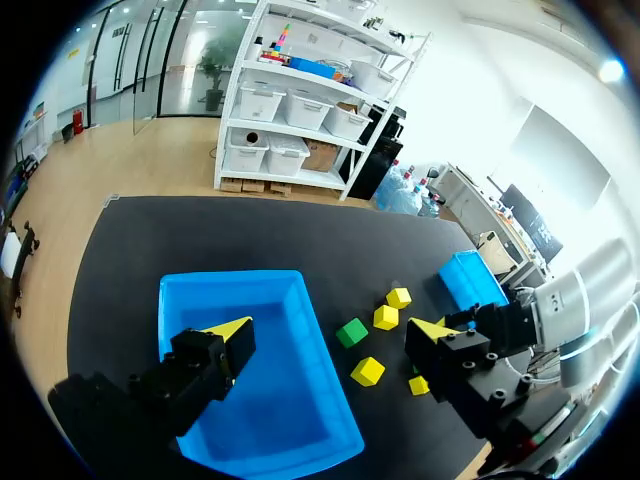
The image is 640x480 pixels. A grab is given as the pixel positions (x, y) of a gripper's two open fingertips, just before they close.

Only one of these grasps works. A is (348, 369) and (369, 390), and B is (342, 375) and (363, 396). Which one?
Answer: A

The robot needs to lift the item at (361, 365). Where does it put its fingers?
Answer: [[353, 391], [375, 357]]

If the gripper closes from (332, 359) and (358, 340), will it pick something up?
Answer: No

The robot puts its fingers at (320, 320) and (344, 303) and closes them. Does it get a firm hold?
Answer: No

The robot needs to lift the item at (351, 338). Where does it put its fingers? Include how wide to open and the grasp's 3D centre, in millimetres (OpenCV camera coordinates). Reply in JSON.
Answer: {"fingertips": [[336, 321], [362, 348]], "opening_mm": 57, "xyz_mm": [29, 133, 290]}

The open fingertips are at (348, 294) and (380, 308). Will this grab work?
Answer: No

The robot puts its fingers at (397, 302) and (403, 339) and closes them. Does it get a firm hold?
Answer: No

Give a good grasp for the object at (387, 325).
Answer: [[366, 314], [397, 326]]

